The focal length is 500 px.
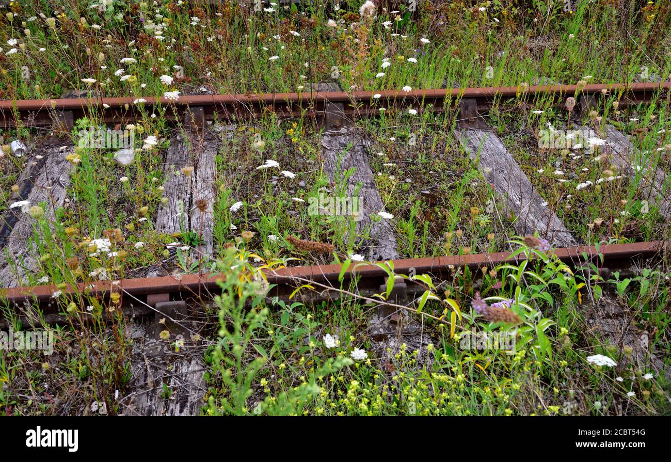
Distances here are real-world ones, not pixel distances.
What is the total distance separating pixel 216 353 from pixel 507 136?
3667mm

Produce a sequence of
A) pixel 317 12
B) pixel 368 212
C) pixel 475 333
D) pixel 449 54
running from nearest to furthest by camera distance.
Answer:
pixel 475 333 < pixel 368 212 < pixel 449 54 < pixel 317 12

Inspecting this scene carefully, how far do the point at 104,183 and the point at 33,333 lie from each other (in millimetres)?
1458

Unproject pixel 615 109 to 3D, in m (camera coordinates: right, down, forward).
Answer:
(2.50, -1.08, 4.50)

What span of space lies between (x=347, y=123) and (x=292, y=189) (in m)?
1.12

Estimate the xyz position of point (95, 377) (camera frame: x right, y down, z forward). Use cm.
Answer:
(-115, 70, 242)

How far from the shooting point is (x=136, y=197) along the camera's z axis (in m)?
3.56

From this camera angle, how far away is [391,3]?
6672 mm

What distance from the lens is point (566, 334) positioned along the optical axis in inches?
103

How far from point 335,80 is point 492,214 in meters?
2.57

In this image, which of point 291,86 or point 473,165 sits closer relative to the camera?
point 473,165

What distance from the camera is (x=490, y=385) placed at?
2426mm

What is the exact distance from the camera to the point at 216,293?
2793mm

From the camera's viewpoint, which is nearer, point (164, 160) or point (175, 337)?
point (175, 337)

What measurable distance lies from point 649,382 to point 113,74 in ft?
16.6

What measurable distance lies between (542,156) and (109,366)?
11.7 feet

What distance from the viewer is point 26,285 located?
2840mm

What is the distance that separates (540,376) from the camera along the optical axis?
2.53m

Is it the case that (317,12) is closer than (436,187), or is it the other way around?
(436,187)

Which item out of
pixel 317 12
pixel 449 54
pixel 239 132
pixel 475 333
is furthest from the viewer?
pixel 317 12

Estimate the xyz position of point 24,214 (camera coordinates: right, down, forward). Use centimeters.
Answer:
(-211, -11, 343)

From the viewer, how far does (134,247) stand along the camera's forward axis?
317 cm

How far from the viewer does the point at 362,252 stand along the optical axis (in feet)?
10.7
